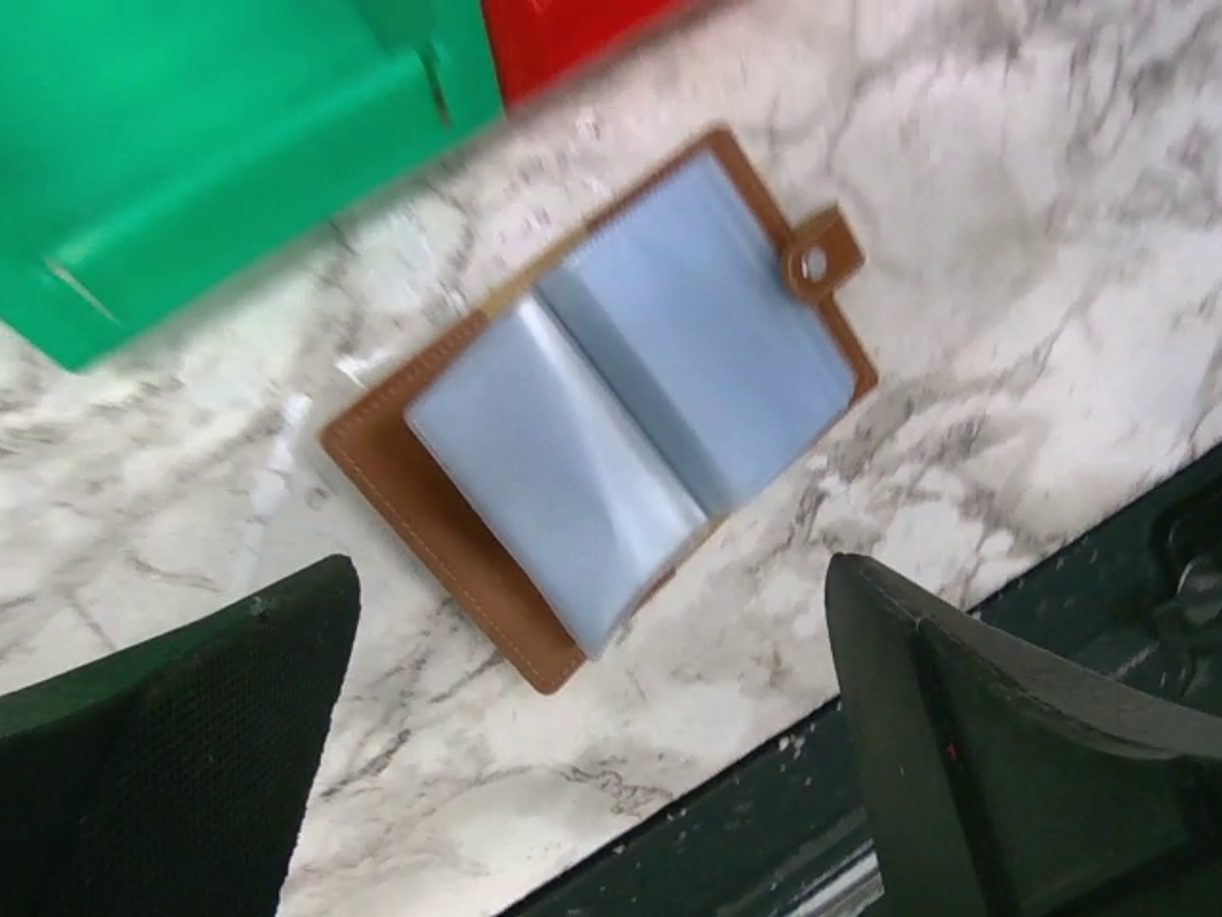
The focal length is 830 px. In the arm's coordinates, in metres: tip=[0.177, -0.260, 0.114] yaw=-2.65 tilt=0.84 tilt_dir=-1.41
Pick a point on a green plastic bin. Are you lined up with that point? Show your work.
Green plastic bin: at (92, 144)
Spot straight below the gripper: (488, 505)
Gap right in the image ≈ -0.095 m
Gap up in the image ≈ 0.093 m
Image right, in the arm's axes = (cos(yaw), sin(yaw)) = (cos(-2.65), sin(-2.65)) = (-0.882, -0.472)
Image up, in the arm's axes = (-sin(yaw), cos(yaw)) = (0.472, -0.882)
Move = gap right × image right + gap up × image up = -0.095 × (-0.882, -0.472) + 0.093 × (0.472, -0.882) = (0.128, -0.037) m
New position = tip + move = (0.177, -0.260) + (0.128, -0.037) = (0.305, -0.297) m
Distance to move = √(0.128² + (-0.037)²) = 0.133 m
Lined up (within 0.02 m)? 0.133 ≥ 0.02, so no
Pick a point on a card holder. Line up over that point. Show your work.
Card holder: at (379, 453)
Spot straight below the gripper: (488, 505)
Gap right in the image ≈ -0.029 m
Gap up in the image ≈ 0.014 m
Image right, in the arm's axes = (cos(yaw), sin(yaw)) = (cos(-2.65), sin(-2.65)) = (-0.882, -0.472)
Image up, in the arm's axes = (-sin(yaw), cos(yaw)) = (0.472, -0.882)
Move = gap right × image right + gap up × image up = -0.029 × (-0.882, -0.472) + 0.014 × (0.472, -0.882) = (0.032, 0.001) m
New position = tip + move = (0.177, -0.260) + (0.032, 0.001) = (0.209, -0.259) m
Distance to move = √(0.032² + 0.001²) = 0.032 m
Lined up already (within 0.02 m)? 0.032 ≥ 0.02, so no
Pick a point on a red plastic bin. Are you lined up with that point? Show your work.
Red plastic bin: at (526, 46)
Spot straight below the gripper: (488, 505)
Gap right in the image ≈ 0.006 m
Gap up in the image ≈ 0.118 m
Image right, in the arm's axes = (cos(yaw), sin(yaw)) = (cos(-2.65), sin(-2.65)) = (-0.882, -0.472)
Image up, in the arm's axes = (-sin(yaw), cos(yaw)) = (0.472, -0.882)
Move = gap right × image right + gap up × image up = 0.006 × (-0.882, -0.472) + 0.118 × (0.472, -0.882) = (0.050, -0.107) m
New position = tip + move = (0.177, -0.260) + (0.050, -0.107) = (0.227, -0.367) m
Distance to move = √(0.050² + (-0.107)²) = 0.118 m
Lined up (within 0.02 m)? 0.118 ≥ 0.02, so no
